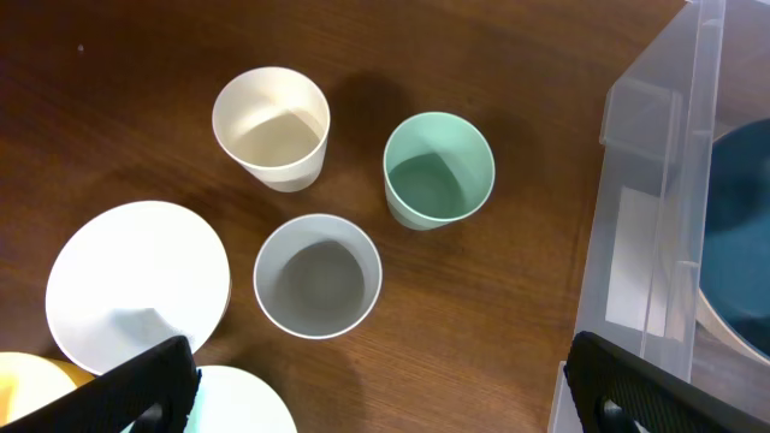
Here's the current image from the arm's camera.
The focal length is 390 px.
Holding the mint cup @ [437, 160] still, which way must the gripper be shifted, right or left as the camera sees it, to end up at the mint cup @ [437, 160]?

right

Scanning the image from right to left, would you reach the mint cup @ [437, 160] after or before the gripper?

before

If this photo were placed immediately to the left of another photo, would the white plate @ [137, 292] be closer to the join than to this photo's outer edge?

no

